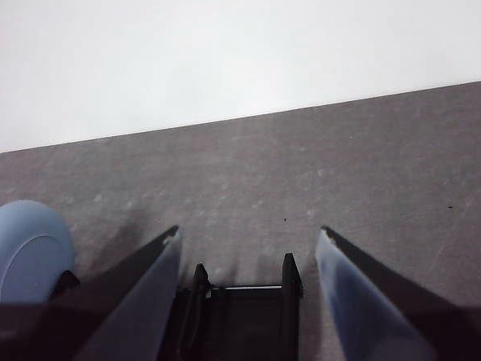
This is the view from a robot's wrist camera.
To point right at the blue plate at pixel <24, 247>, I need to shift 24.5 cm to the left and 15.6 cm down.
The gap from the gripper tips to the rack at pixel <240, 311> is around 35.7 cm.
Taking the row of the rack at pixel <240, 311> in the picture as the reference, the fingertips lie above it.
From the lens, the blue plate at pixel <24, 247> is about 40.0 cm away.
